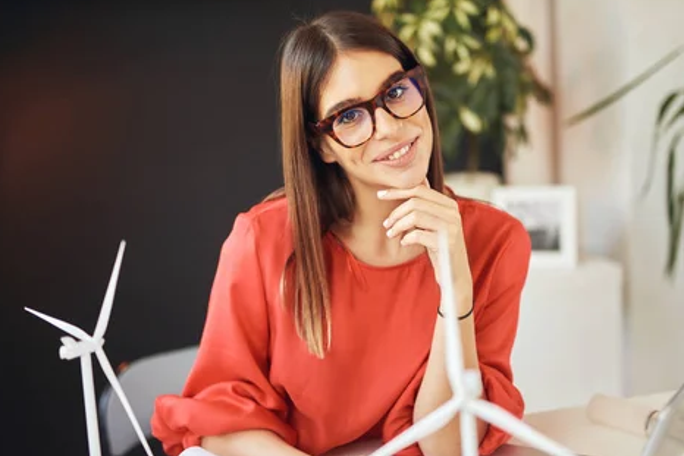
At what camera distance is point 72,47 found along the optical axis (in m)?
3.04

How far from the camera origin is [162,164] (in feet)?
10.3

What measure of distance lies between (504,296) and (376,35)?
528 millimetres

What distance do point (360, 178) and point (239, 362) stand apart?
382mm

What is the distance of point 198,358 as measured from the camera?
1.65m

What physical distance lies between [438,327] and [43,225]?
1868 millimetres

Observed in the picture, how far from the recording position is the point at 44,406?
3102 mm

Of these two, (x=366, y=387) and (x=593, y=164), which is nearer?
(x=366, y=387)

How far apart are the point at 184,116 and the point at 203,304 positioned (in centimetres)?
63

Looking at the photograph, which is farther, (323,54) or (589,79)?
(589,79)

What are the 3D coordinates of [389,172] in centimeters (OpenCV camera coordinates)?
(8, -9, 158)

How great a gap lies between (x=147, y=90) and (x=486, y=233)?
5.53 feet

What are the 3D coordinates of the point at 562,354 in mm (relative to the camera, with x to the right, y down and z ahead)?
(713, 407, 3051)

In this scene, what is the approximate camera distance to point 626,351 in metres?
3.32

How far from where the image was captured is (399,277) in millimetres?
1713

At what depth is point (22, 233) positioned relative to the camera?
9.99 feet

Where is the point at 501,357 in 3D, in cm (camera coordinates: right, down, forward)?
(29, 23, 170)

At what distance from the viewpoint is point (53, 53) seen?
3027 millimetres

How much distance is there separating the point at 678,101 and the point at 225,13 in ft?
5.06

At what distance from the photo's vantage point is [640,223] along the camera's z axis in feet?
10.5

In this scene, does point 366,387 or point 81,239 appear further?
point 81,239
